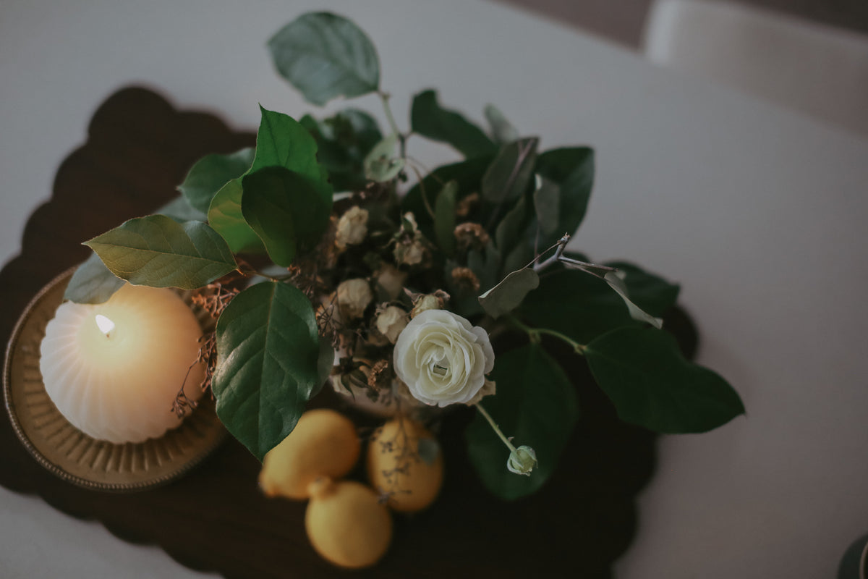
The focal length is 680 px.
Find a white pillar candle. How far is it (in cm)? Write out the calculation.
Location: (122, 362)
Edge pixels: (51, 399), (197, 323)
Size in pixels = √((197 − 51)² + (399 − 323)²) = 165 px
True size ≈ 10.7 cm
Distance = focal length × true size / size in pixels = 680 × 10.7 / 165 = 44.1 cm
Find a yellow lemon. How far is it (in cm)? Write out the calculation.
Location: (309, 454)
Edge pixels: (262, 490), (352, 423)
Size in pixels = √((352 − 262)² + (490 − 423)²) = 112 px
True size ≈ 8.0 cm
Distance = focal length × true size / size in pixels = 680 × 8.0 / 112 = 48.6 cm
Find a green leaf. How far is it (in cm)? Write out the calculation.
Location: (265, 364)
Edge pixels: (255, 456), (274, 282)
Size in pixels = √((274 − 255)² + (456 − 282)²) = 175 px
True size ≈ 9.3 cm
Distance = focal length × true size / size in pixels = 680 × 9.3 / 175 = 36.1 cm
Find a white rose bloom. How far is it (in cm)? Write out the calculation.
Location: (443, 357)
Edge pixels: (398, 336), (484, 378)
Size in pixels = √((484 − 398)² + (378 − 336)²) = 96 px
True size ≈ 4.9 cm
Distance = focal length × true size / size in pixels = 680 × 4.9 / 96 = 34.7 cm
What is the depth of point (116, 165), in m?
0.612
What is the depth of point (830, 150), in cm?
67.7
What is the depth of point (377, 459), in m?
0.497
